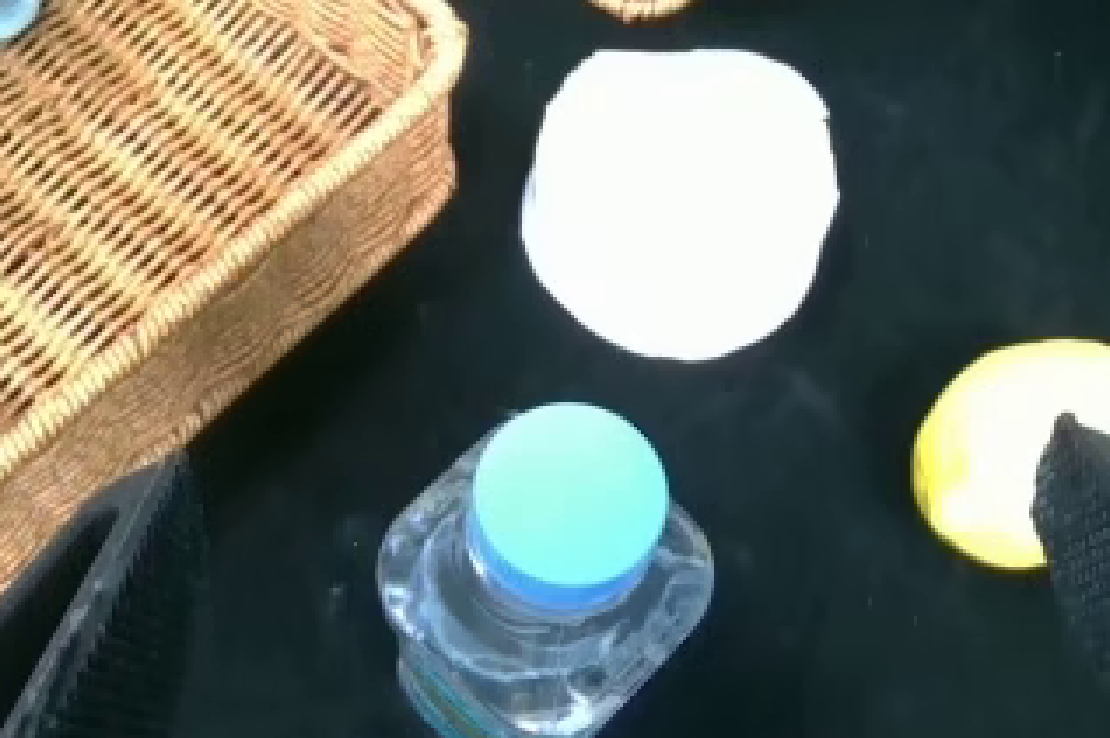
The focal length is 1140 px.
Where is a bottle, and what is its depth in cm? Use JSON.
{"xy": [544, 557], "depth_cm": 17.7}
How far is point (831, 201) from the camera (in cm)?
36.4
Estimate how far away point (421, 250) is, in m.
0.375
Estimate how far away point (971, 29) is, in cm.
42.4
